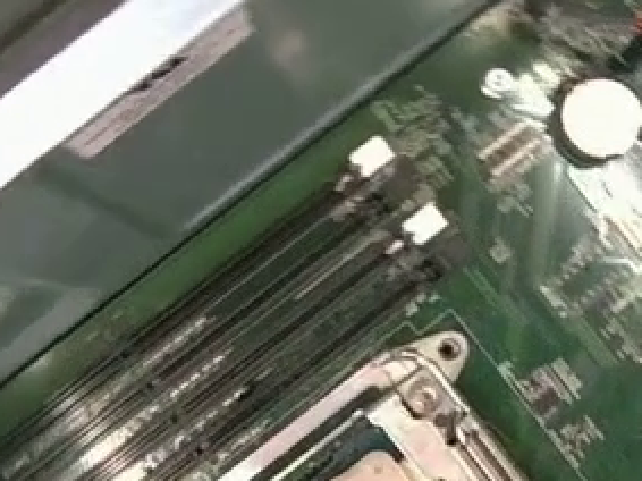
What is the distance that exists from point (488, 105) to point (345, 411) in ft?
0.28

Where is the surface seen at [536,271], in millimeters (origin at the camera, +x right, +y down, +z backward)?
(55, 8, -232)

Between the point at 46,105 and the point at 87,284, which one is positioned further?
the point at 87,284

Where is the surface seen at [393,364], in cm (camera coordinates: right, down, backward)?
(1.8, 3.2, -22.7)

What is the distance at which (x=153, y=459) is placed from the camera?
22.5cm

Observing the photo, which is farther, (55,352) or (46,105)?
(55,352)

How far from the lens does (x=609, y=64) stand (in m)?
0.24

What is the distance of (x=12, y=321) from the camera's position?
0.19m

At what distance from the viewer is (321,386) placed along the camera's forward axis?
0.23 m

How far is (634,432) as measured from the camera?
22.9 centimetres

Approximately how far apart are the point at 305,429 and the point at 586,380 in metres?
0.07

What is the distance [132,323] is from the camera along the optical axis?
228mm

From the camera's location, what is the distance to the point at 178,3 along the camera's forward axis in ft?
0.28

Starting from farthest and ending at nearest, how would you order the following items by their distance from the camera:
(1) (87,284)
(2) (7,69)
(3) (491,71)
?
(3) (491,71)
(1) (87,284)
(2) (7,69)

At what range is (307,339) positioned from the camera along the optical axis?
228 millimetres

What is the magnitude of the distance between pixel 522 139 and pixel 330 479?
10.0cm

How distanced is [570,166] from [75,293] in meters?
0.13

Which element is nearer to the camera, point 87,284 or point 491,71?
point 87,284

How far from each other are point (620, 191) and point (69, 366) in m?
0.15

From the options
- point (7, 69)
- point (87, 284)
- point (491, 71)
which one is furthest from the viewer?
point (491, 71)

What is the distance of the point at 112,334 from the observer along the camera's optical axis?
0.747 feet

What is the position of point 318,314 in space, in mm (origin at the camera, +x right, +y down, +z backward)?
(-1, 19, -229)
